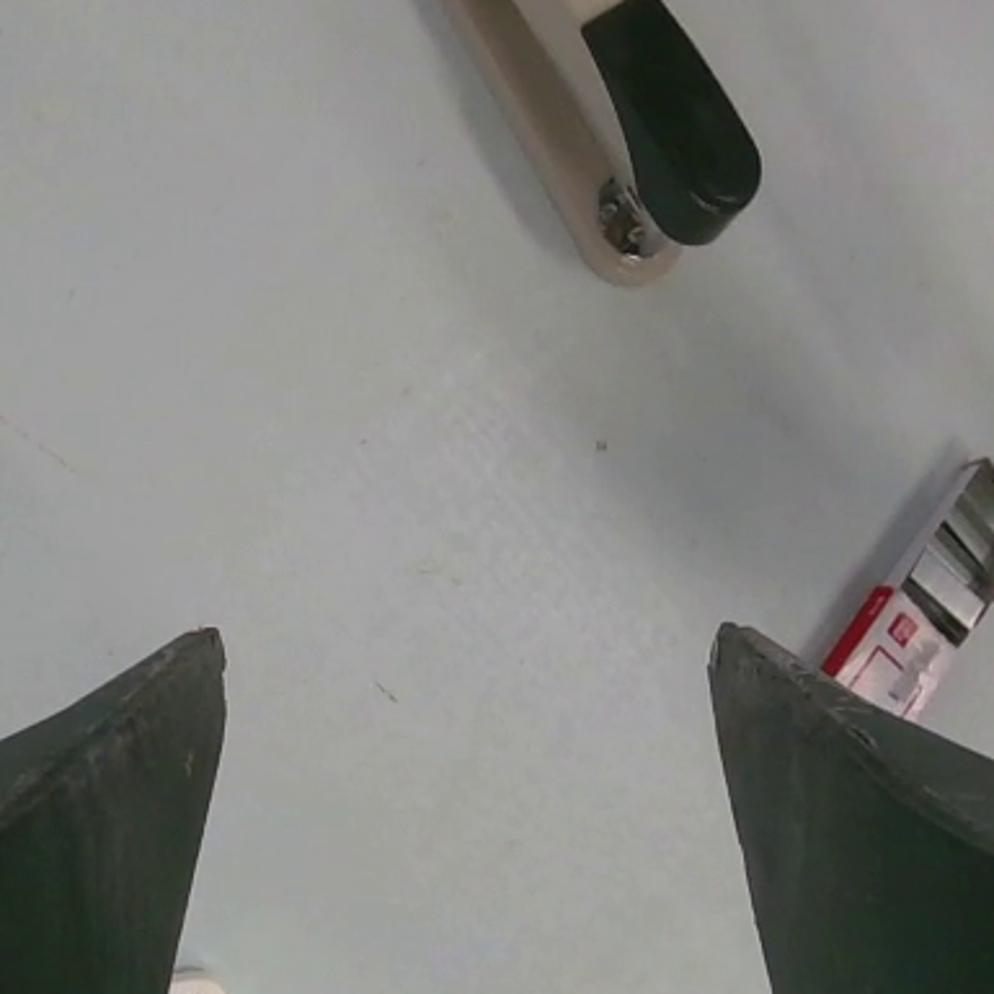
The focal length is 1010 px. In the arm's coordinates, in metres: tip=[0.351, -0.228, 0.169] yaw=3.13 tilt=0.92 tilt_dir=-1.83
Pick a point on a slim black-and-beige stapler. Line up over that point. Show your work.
Slim black-and-beige stapler: at (636, 140)
Going straight down, the gripper lands at: (312, 604)
Error right in the picture ≈ 0.081 m
Error up in the picture ≈ 0.127 m
Picture right, in the arm's axes = (cos(yaw), sin(yaw)) = (cos(3.13), sin(3.13)) = (-1.000, 0.012)
Picture up, in the arm's axes = (-sin(yaw), cos(yaw)) = (-0.012, -1.000)
Move = error right × picture right + error up × picture up = 0.081 × (-1.000, 0.012) + 0.127 × (-0.012, -1.000) = (-0.083, -0.126) m
New position = tip + move = (0.351, -0.228) + (-0.083, -0.126) = (0.268, -0.354) m
Length of the move = √((-0.083)² + (-0.126)²) = 0.151 m
Lined up before moving (within 0.02 m)? 0.151 ≥ 0.02, so no
